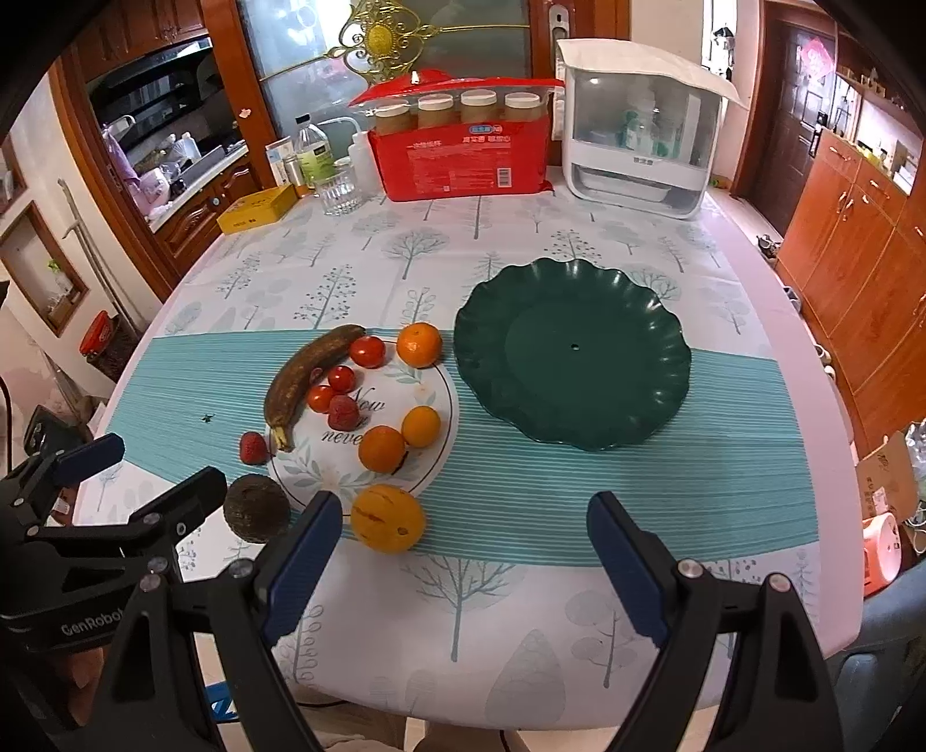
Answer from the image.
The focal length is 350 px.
1. What's the striped yellow fruit's width (centimeters)? Roughly is fine. Digits only.
5
2. Order the white appliance and the striped yellow fruit by distance to the camera: which is closest?
striped yellow fruit
3. Please identify which of the red strawberry and the dark avocado is nearest the camera.
dark avocado
4. How far does the camera sit from the brown banana (centimeters)? Roughly is fine. Digits only.
34
5. Camera distance of the empty dark green plate located at (572, 358) (centimeters)? Roughly is fine. Digits only.
33
